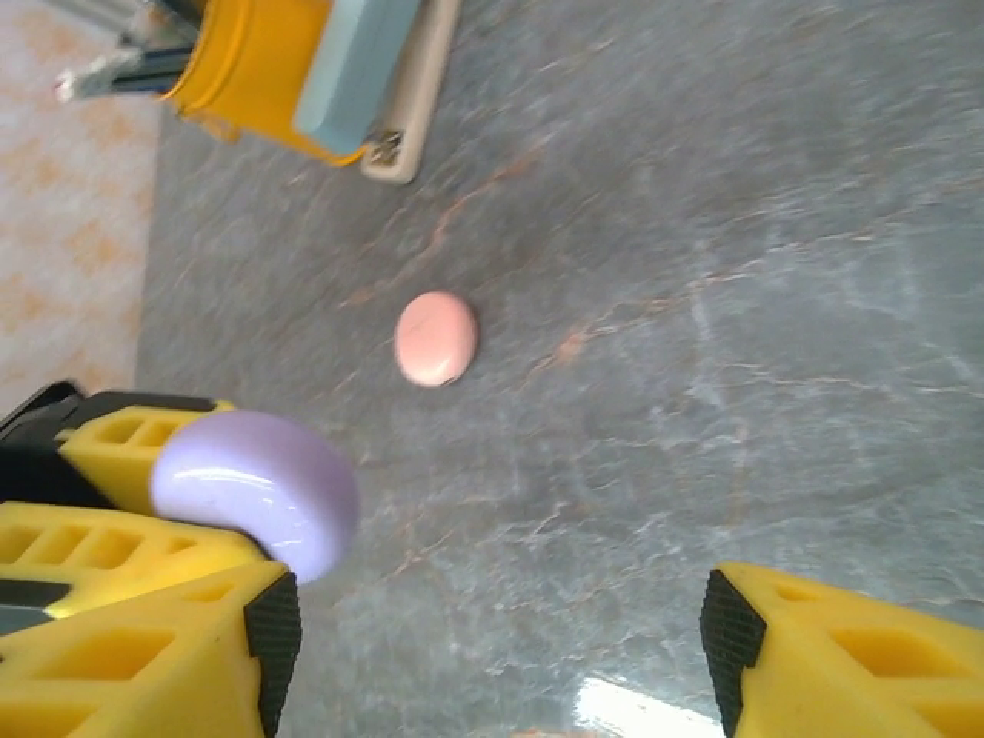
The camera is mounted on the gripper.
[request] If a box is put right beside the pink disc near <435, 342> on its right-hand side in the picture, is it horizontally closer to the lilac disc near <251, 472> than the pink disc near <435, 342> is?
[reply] no
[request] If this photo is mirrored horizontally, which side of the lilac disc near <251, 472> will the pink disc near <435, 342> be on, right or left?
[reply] left
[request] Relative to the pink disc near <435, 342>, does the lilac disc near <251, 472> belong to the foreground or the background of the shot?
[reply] the foreground
